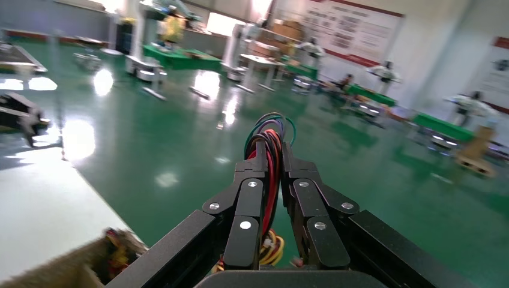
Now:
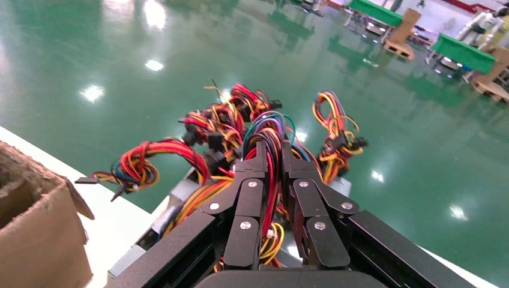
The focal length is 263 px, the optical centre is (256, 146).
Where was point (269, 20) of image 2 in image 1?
[332, 129]
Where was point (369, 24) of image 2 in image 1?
[436, 137]
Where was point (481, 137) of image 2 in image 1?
out of view
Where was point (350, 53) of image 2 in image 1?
[416, 164]
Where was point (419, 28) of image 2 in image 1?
[496, 144]
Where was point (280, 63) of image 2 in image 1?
[344, 171]
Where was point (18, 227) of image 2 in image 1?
out of view
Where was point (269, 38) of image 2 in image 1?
[333, 145]
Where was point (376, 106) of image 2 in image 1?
[451, 226]
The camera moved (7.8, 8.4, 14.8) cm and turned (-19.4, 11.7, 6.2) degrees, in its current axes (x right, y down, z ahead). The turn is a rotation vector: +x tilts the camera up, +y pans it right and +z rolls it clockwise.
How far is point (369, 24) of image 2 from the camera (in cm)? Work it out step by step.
In image 1: (436, 137)
Lens distortion: small
Corrected for the turn = (436, 137) rotated by (19.4, -11.7, -6.2) degrees = (370, 33)
Disparity in y = 33 − 24 = 9 px, too small to triangulate
Depth by eye ≈ 453.7 cm
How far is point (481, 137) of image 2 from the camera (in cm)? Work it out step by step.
In image 1: out of view, so can't triangulate
Depth by eye ≈ 286.0 cm
